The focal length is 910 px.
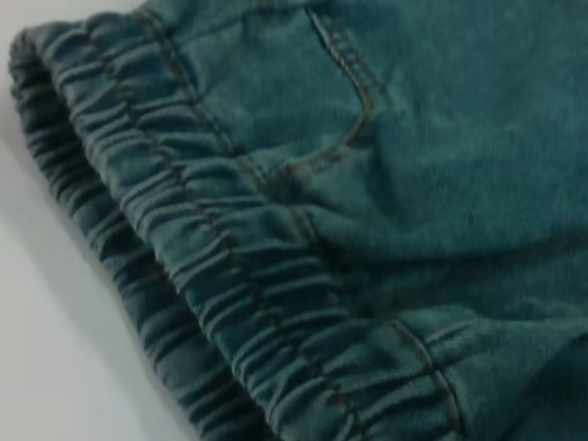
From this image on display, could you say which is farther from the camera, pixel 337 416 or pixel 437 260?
pixel 437 260

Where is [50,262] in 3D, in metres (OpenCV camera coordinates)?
(-0.067, 0.012, 0.256)

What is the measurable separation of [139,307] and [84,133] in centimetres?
5.4

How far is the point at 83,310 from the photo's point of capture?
0.247 m

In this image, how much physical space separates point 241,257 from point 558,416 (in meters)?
0.094

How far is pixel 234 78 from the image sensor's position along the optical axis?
0.978 ft

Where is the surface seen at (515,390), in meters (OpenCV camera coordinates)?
(0.058, 0.045, 0.234)

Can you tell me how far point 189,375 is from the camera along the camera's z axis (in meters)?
0.233

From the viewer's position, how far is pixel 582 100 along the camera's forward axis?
0.313 m

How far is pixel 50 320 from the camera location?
244 millimetres

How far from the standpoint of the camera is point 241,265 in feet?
0.792

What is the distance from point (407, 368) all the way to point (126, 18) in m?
0.140

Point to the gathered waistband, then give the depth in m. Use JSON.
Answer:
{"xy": [268, 317], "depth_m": 0.234}

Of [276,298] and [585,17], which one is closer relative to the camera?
[276,298]

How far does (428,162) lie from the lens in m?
0.288

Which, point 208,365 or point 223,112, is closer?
point 208,365

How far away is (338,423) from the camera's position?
0.213 m

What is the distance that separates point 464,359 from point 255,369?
0.180 feet
